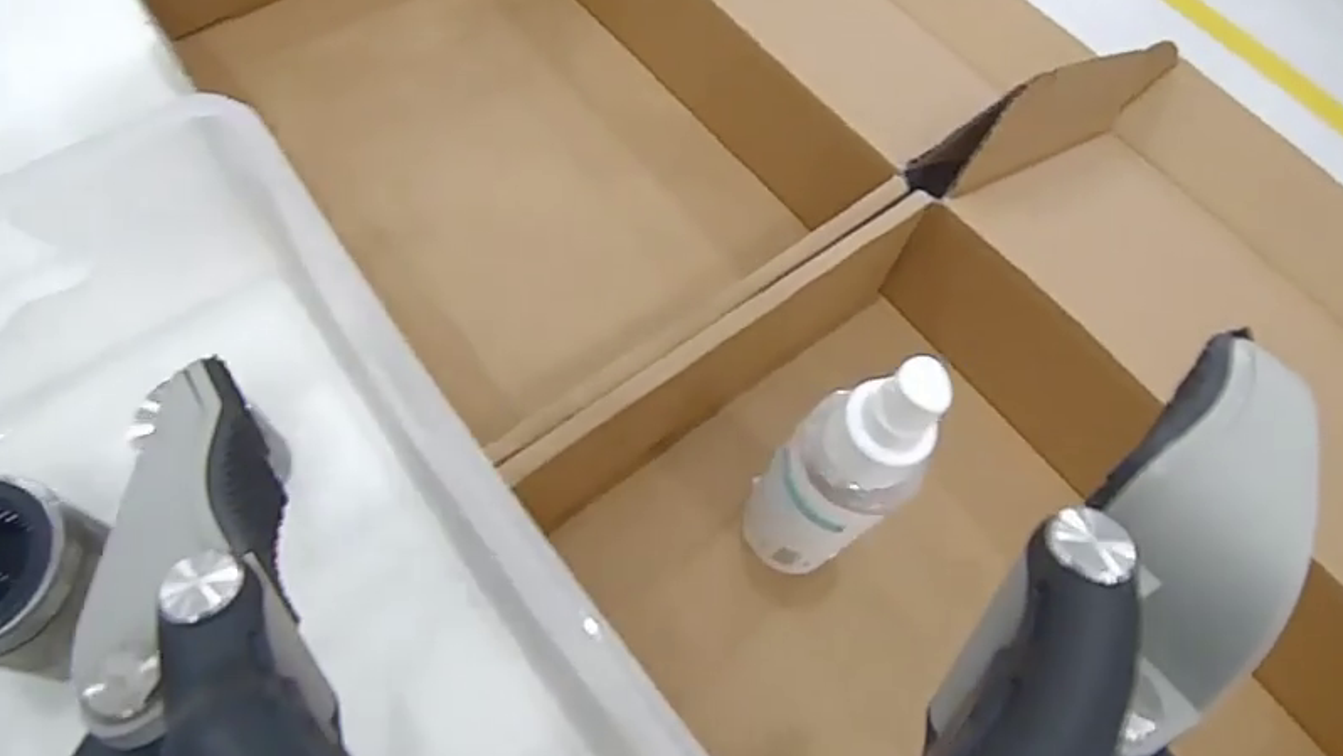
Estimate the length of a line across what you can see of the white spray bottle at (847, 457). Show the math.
True size ≈ 3.9 cm
Endpoints: (806, 412), (895, 511)
Apparent size = √((895 - 806)² + (511 - 412)²) = 133 px
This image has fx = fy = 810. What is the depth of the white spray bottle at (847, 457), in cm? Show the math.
Depth = focal length × true size / apparent size = 810 × 3.9 / 133 = 23.8 cm
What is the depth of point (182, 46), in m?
0.410
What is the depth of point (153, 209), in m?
0.283
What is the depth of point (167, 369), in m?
0.325
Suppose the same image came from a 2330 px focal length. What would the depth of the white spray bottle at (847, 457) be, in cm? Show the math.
Depth = focal length × true size / apparent size = 2330 × 3.9 / 133 = 68.3 cm
